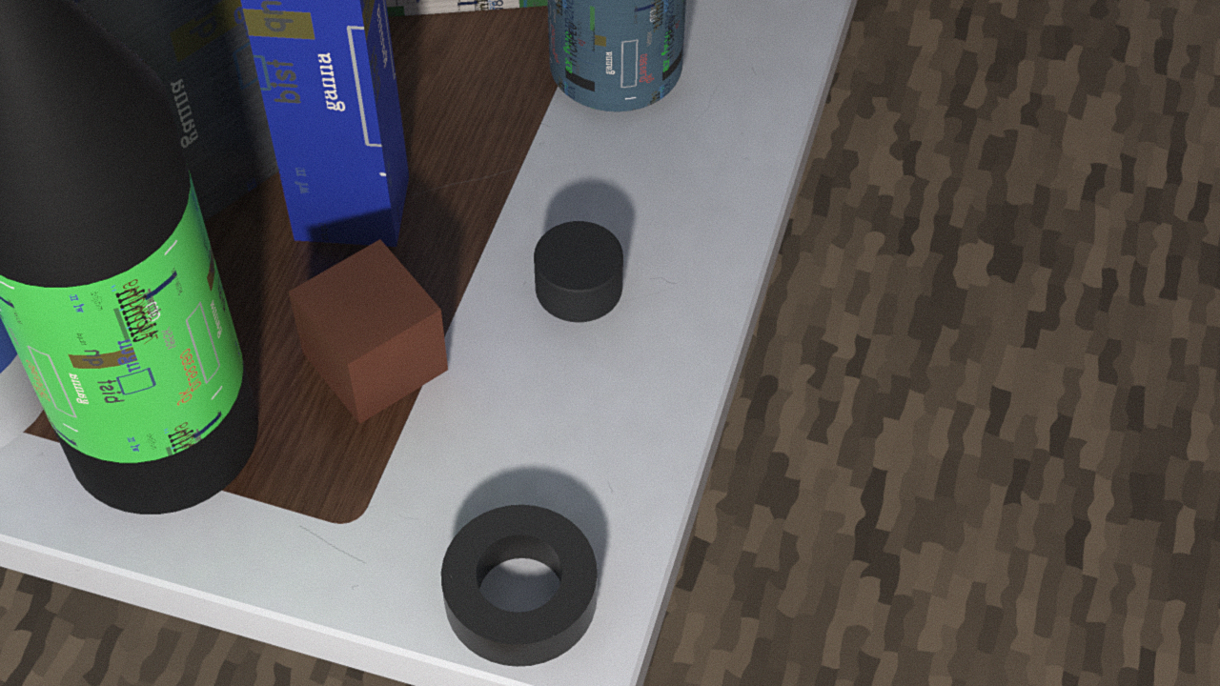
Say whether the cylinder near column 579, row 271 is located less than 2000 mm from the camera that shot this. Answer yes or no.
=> yes
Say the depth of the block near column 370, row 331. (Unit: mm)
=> 711 mm
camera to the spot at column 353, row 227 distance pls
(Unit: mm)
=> 778 mm
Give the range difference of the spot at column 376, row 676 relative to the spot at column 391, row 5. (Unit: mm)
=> 618 mm
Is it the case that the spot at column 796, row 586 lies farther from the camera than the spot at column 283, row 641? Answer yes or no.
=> yes
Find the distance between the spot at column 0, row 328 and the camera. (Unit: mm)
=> 690 mm
